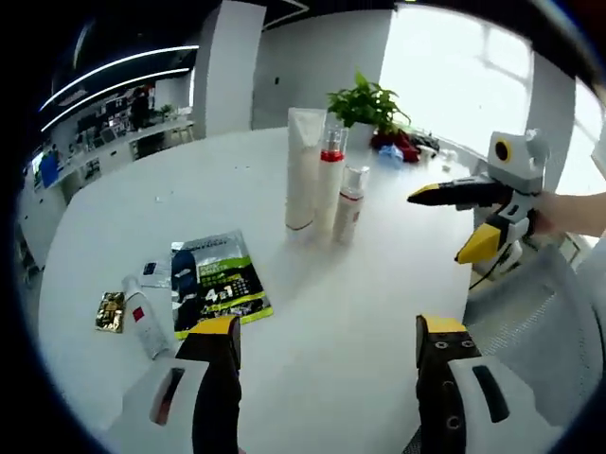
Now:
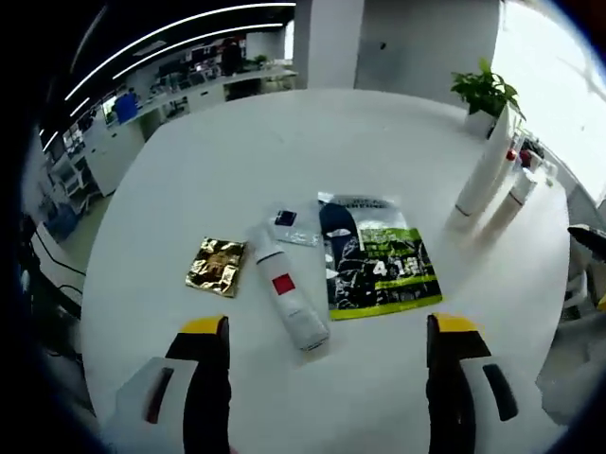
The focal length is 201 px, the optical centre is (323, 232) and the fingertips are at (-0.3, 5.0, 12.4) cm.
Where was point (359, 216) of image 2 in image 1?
[199, 255]
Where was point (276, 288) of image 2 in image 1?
[135, 318]
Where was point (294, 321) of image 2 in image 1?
[143, 339]
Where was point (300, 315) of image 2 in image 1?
[146, 334]
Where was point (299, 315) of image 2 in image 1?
[146, 334]
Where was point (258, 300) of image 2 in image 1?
[133, 331]
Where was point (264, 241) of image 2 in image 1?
[132, 288]
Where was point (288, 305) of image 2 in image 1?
[140, 329]
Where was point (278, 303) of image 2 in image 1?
[137, 328]
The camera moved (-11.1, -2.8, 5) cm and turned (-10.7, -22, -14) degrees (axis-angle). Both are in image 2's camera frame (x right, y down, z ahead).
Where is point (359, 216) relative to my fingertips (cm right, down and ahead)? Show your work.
Same point in image 1: (199, 255)
Lens distortion: too large to triangulate
Depth by eye ≈ 23.8 cm
Right of the camera = (x - centre x) · depth / focal length = (359 - 323) · 23.8 / 201 = 4.3 cm
Down from the camera = (y - centre y) · depth / focal length = (216 - 232) · 23.8 / 201 = -1.9 cm
Offset = (right, down, depth) - fingertips = (4.3, -1.9, 23.8) - (-0.3, 5.0, 12.4) = (4.6, -6.9, 11.4) cm
Would closing now pinch that exact spot? no
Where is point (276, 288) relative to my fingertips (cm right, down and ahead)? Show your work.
Same point in image 1: (135, 318)
Lens distortion: too large to triangulate
Depth by eye ≈ 15.0 cm
Right of the camera ≈ -3.6 cm
Down from the camera ≈ 4.3 cm
Offset = (right, down, depth) - fingertips = (-3.6, 4.3, 15.0) - (-0.3, 5.0, 12.4) = (-3.3, -0.7, 2.6) cm
Would closing now pinch that exact spot? no
